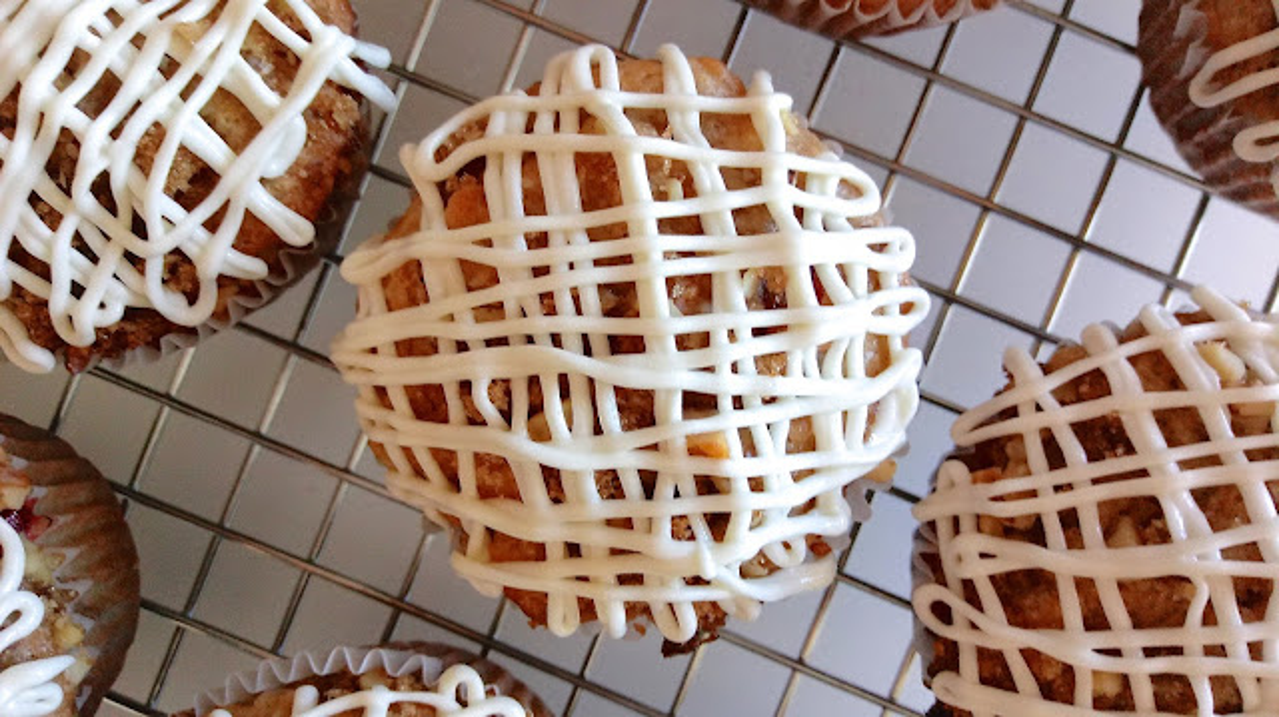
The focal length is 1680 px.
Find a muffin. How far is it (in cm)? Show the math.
Pixel: (634, 346)
Edge pixels: (556, 58), (712, 634)
Size in pixels = sqrt((712 - 556)^2 + (634 - 58)^2) = 597 px
True size: about 7.3 cm
Distance from the camera = focal length * true size / size in pixels = 1680 * 7.3 / 597 = 20.5 cm
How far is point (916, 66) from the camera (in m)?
0.260
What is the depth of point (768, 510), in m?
0.208
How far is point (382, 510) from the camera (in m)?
0.270
